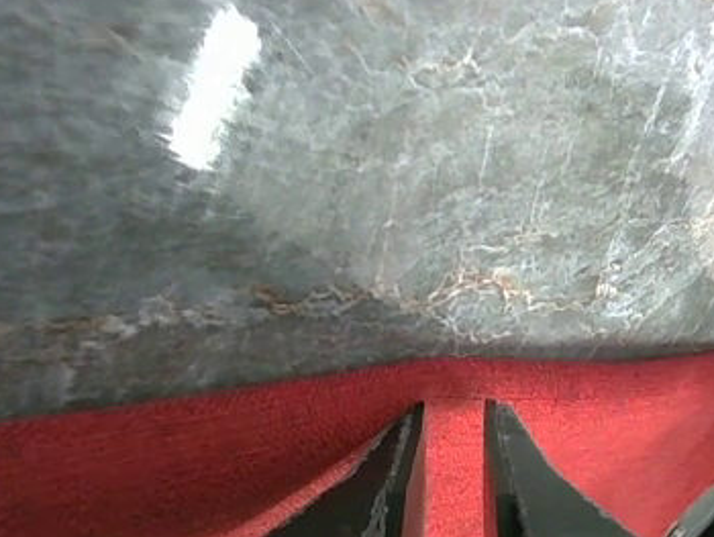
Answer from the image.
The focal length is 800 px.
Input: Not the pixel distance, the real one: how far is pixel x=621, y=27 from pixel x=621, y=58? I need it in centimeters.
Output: 0.7
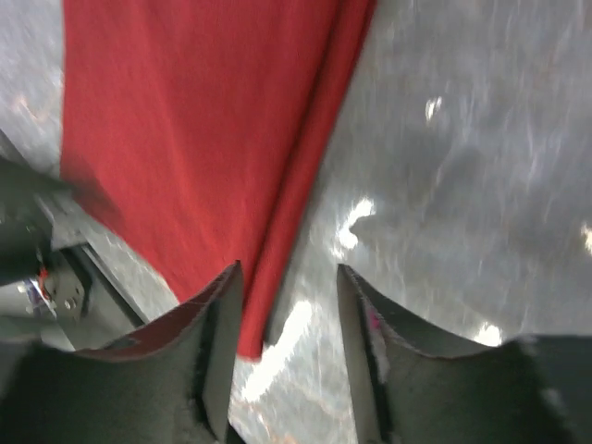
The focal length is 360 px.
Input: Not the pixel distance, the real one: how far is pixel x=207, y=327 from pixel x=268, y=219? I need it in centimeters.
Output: 10.8
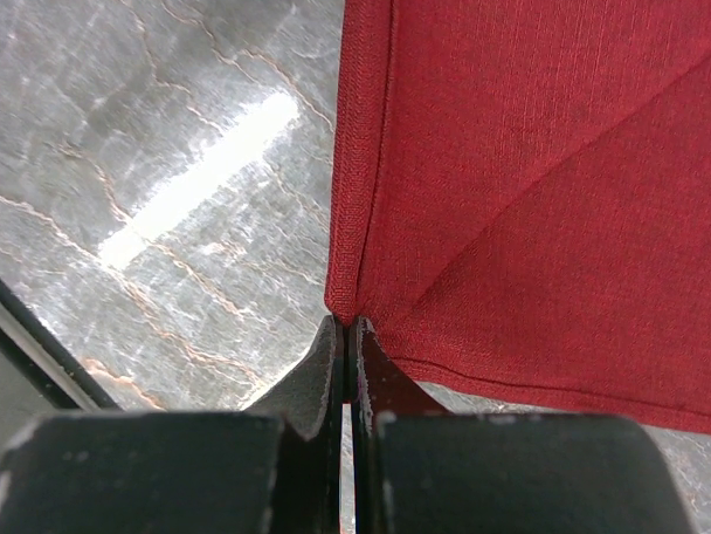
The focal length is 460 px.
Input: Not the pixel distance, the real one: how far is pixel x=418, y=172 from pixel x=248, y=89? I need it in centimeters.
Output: 8.1
